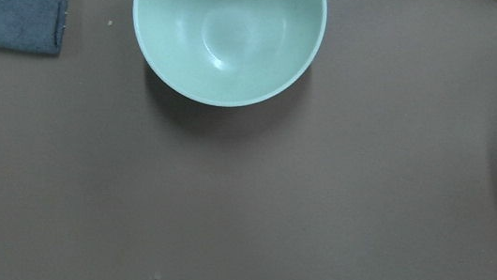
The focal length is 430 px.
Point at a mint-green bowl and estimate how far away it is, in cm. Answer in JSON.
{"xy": [229, 10], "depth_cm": 35.0}
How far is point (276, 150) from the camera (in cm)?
35.1
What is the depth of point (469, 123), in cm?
34.4
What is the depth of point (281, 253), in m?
0.347
